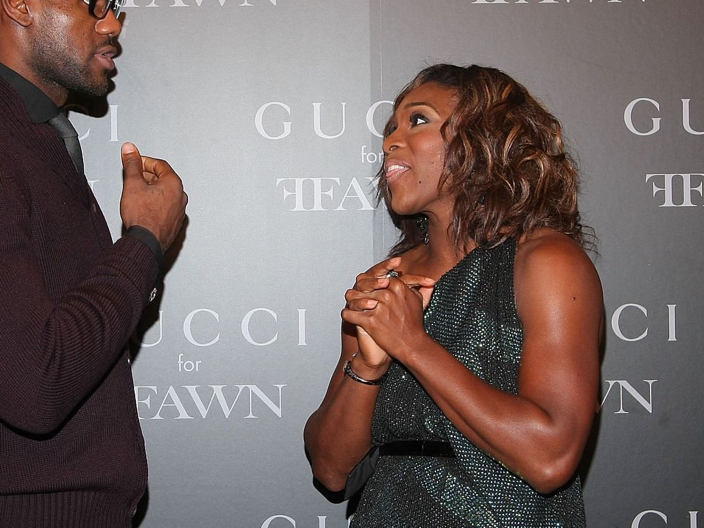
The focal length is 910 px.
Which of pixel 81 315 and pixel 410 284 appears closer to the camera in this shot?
pixel 81 315

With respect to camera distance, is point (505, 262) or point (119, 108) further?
point (119, 108)

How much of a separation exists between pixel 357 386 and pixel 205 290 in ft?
2.68

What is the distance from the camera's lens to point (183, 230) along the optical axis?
7.56 feet

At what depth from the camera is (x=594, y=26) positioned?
2364 mm

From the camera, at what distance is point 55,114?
5.44ft

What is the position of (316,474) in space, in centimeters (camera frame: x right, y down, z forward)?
(-7, 41, 176)

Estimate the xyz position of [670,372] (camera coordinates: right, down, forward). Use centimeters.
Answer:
(81, 28, 240)

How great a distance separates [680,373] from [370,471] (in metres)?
1.07

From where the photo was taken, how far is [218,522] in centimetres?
232

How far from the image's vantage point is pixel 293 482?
7.67ft

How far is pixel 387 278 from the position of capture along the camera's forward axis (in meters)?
1.50

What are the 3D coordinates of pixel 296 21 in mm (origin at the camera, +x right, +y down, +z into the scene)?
(-142, -620, 2295)

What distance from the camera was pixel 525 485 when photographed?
1.45 metres

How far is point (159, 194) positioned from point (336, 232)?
852 millimetres

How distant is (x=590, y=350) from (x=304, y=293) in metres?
1.01

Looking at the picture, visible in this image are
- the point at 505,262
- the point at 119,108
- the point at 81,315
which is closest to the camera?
the point at 81,315

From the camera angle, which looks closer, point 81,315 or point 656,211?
point 81,315

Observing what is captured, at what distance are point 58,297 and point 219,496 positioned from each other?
1.05 m

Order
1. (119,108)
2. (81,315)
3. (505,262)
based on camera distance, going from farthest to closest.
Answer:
(119,108) → (505,262) → (81,315)

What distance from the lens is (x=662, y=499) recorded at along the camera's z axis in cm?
240

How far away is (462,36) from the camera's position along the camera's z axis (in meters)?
2.34

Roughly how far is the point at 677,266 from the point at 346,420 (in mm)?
1164
